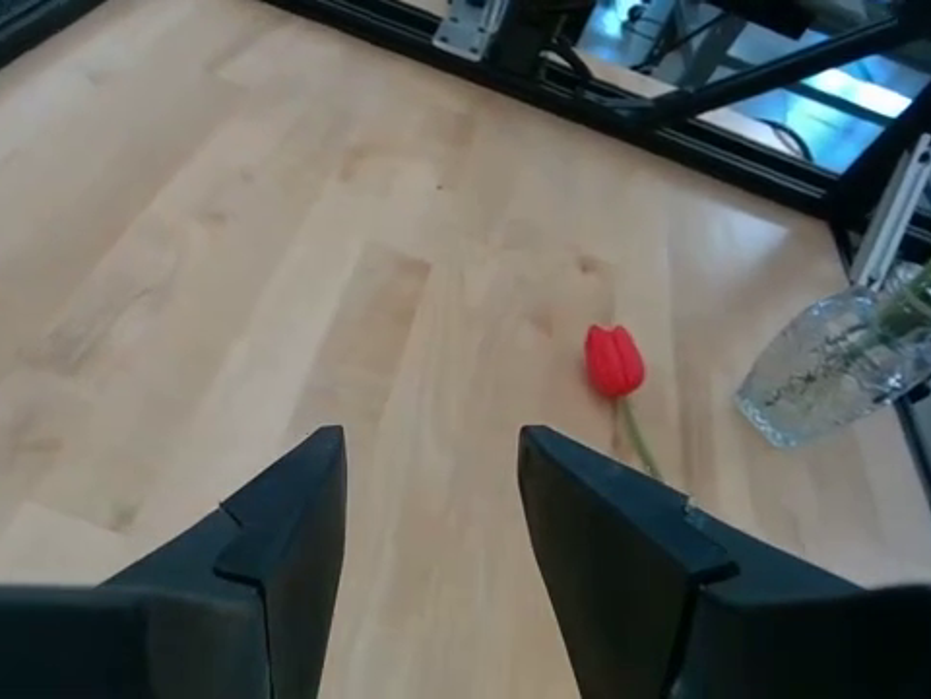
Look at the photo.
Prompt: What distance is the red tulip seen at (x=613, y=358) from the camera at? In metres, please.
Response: 0.394

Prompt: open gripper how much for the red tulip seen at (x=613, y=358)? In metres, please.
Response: 0.034

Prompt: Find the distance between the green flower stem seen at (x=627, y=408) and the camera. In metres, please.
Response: 0.408

